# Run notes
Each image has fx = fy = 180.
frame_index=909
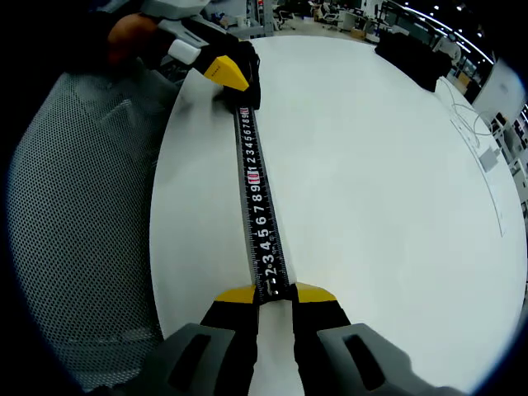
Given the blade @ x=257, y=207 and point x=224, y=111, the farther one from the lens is point x=224, y=111.
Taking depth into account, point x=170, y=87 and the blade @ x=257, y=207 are 30.0 cm apart.
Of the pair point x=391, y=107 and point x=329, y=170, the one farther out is point x=391, y=107.
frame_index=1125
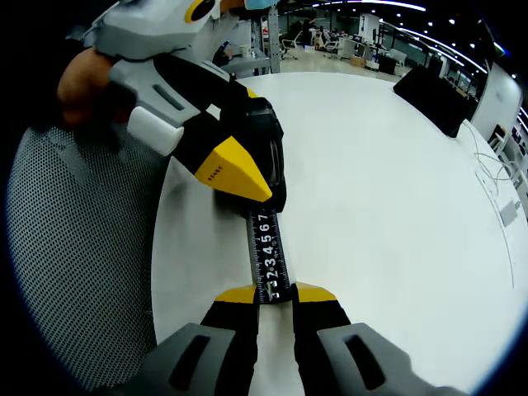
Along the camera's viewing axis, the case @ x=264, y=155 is 11.7 cm out.
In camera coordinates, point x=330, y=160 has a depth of 19.3 cm.
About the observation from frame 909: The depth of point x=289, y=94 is 21.5 cm.
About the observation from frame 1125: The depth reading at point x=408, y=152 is 20.1 cm.
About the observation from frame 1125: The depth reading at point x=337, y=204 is 16.2 cm.
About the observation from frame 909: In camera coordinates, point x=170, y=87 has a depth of 23.7 cm.
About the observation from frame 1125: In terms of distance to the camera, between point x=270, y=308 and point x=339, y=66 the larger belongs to point x=339, y=66.
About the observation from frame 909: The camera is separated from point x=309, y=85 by 22.4 cm.
